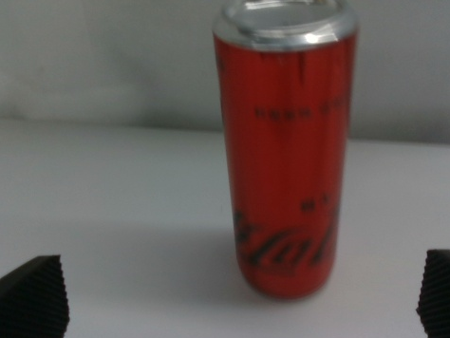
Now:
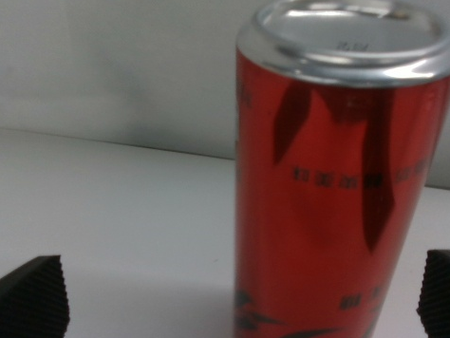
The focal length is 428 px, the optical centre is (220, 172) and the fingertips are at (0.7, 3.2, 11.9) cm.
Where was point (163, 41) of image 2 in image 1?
[165, 35]
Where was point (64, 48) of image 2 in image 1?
[84, 48]
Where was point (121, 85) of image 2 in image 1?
[133, 76]
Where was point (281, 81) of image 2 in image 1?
[243, 52]
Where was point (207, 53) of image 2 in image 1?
[201, 42]
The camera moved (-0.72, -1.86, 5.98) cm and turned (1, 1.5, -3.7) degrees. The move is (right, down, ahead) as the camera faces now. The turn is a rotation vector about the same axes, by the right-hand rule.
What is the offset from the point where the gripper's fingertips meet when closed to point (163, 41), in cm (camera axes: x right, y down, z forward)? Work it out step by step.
Match in image 1: (165, 35)
Lens distortion: small
Without the rotation = (165, 35) rotated by (-1, -1.5, 3.7) degrees = (163, 39)
Parallax in y = 39 - 41 = -2 px, too small to triangulate
Estimated depth: about 28.7 cm
Right of the camera = (x - centre x) * depth / focal length = (163 - 220) * 28.7 / 428 = -3.8 cm
Down from the camera = (y - centre y) * depth / focal length = (41 - 172) * 28.7 / 428 = -8.8 cm
From the fingertips = (right, down, depth) - fingertips = (-3.8, -8.8, 28.7) - (0.7, 3.2, 11.9) = (-4.5, -12.0, 16.8) cm
If I closed now, would that point be between the fingertips? no
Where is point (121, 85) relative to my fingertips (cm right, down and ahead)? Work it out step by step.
Match in image 1: (133, 76)
Lens distortion: small
Without the rotation = (133, 76) rotated by (-1, -1.5, 3.7) degrees = (128, 78)
Parallax in x = 128 - 121 = 7 px, too small to triangulate
Estimated depth: about 31.4 cm
Right of the camera = (x - centre x) * depth / focal length = (121 - 220) * 31.4 / 428 = -7.3 cm
Down from the camera = (y - centre y) * depth / focal length = (85 - 172) * 31.4 / 428 = -6.4 cm
From the fingertips = (right, down, depth) - fingertips = (-7.3, -6.4, 31.4) - (0.7, 3.2, 11.9) = (-8.0, -9.6, 19.5) cm
If I closed now, would that point be between the fingertips? no
